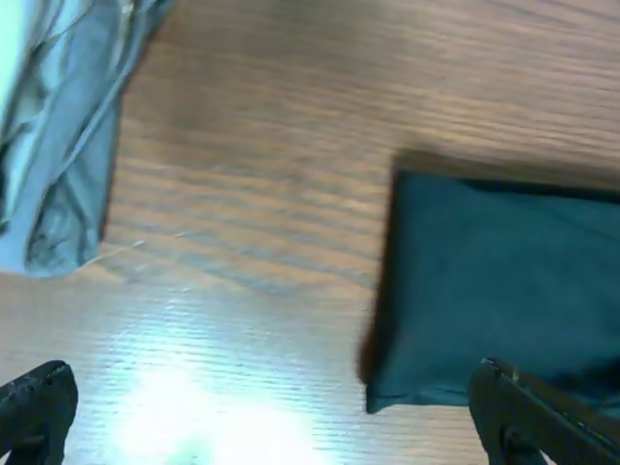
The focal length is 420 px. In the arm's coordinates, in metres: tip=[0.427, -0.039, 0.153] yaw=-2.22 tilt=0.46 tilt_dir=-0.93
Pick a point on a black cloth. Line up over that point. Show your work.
Black cloth: at (534, 278)
Spot straight below the gripper: (236, 284)
Gap right in the picture: about 0.198 m
Gap up in the picture: about 0.004 m
Picture right, in the arm's axes = (cos(yaw), sin(yaw)) = (cos(-2.22), sin(-2.22)) = (-0.605, -0.797)
Picture up, in the arm's axes = (-sin(yaw), cos(yaw)) = (0.797, -0.605)
Move = gap right * picture right + gap up * picture up = 0.198 * (-0.605, -0.797) + 0.004 * (0.797, -0.605) = (-0.117, -0.160) m
New position = tip + move = (0.427, -0.039) + (-0.117, -0.160) = (0.310, -0.199) m
Length of the move = sqrt((-0.117)^2 + (-0.160)^2) = 0.198 m
Lined up before the move (within 0.02 m)? 0.198 >= 0.02, so no
